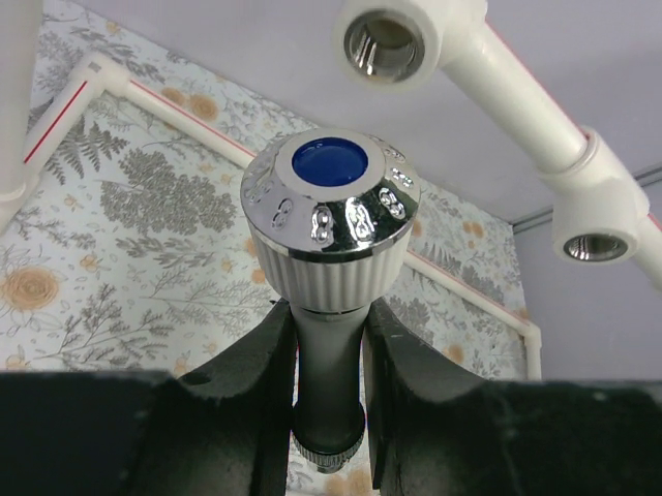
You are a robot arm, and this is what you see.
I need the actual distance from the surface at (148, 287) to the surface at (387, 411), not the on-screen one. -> distance from the surface at (148, 287) to the surface at (387, 411) is roughly 0.408 m
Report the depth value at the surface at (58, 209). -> From where the picture was taken, the surface at (58, 209) is about 0.397 m away.
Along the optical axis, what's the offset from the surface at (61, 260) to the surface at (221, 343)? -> The surface at (221, 343) is farther from the camera than the surface at (61, 260) by 0.072 m.
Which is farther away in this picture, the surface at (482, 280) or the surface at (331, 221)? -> Of the surface at (482, 280) and the surface at (331, 221), the one with the larger depth is the surface at (482, 280).
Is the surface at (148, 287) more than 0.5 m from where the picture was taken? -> No
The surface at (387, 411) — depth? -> The surface at (387, 411) has a depth from the camera of 0.076 m.
